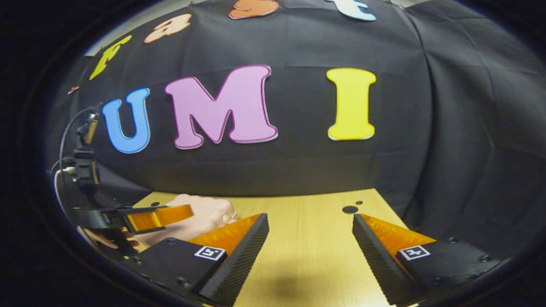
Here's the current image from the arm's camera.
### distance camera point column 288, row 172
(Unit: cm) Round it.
58 centimetres

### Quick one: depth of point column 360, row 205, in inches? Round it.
20 inches

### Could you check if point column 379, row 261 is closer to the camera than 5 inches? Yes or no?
yes

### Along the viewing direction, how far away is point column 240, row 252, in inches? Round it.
3 inches

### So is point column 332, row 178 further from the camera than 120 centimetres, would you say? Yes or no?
no

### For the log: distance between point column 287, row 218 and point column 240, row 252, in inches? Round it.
19 inches

